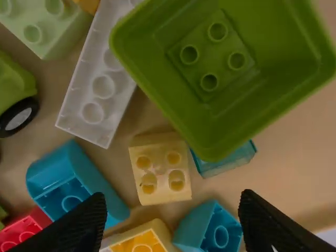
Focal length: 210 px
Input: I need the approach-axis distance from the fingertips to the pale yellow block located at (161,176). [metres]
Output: 0.025 m ahead.
